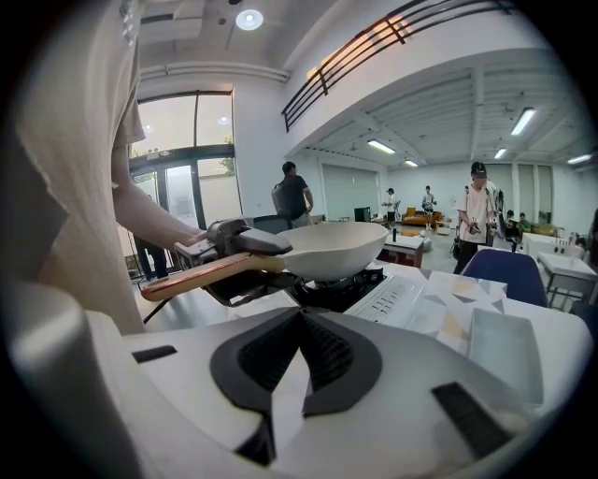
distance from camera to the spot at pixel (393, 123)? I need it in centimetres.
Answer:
Roughly 218.1 centimetres
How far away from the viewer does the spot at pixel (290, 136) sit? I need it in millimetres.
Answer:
Roughly 2957 millimetres
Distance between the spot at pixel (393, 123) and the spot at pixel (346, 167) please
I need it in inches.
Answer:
Roughly 99.0 inches
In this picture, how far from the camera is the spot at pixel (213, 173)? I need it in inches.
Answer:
Roughly 114.4 inches
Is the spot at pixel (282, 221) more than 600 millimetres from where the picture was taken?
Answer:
Yep
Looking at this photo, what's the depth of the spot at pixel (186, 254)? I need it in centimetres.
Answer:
Roughly 16.8 centimetres
